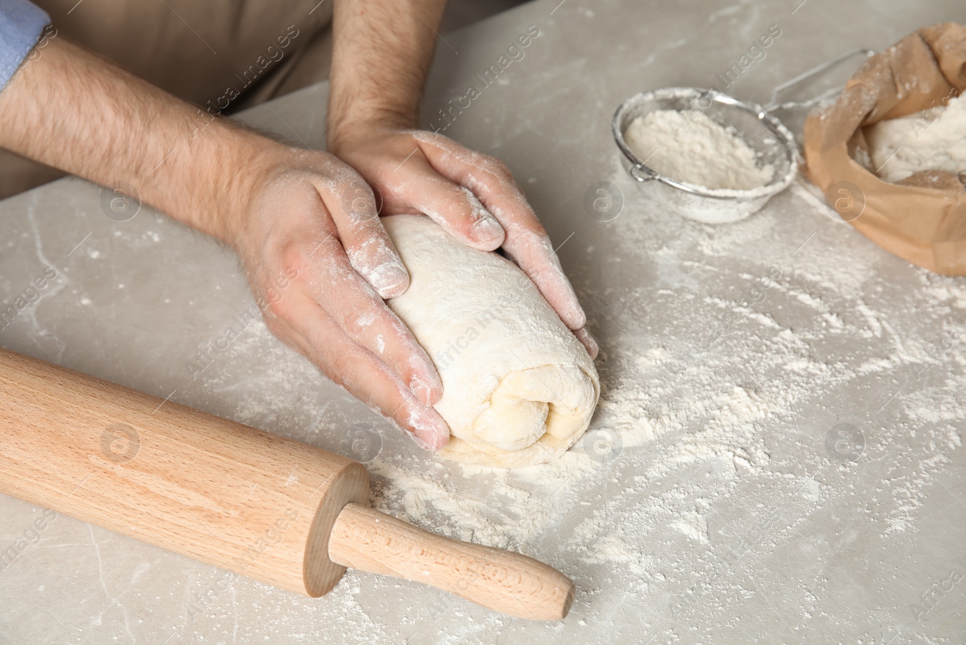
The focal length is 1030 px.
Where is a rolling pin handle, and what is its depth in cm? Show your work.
Location: (448, 564)
Edge pixels: (332, 529), (572, 602)
Apparent size = √((572 − 332)² + (602 − 529)²) = 251 px
Real size ≈ 10.5 cm
Depth = focal length × real size / apparent size = 1030 × 10.5 / 251 = 43.1 cm
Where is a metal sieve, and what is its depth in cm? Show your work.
Location: (733, 120)
Edge pixels: (629, 170), (870, 54)
Apparent size = √((870 − 629)² + (170 − 54)²) = 267 px
Real size ≈ 16.7 cm
Depth = focal length × real size / apparent size = 1030 × 16.7 / 267 = 64.4 cm
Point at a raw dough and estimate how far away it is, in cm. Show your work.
Location: (492, 350)
Edge pixels: (408, 214), (556, 454)
Apparent size = √((556 − 408)² + (454 − 214)²) = 282 px
Real size ≈ 13.2 cm
Depth = focal length × real size / apparent size = 1030 × 13.2 / 282 = 48.2 cm
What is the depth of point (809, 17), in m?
0.785
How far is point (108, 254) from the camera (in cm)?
59.0
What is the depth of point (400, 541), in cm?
43.6
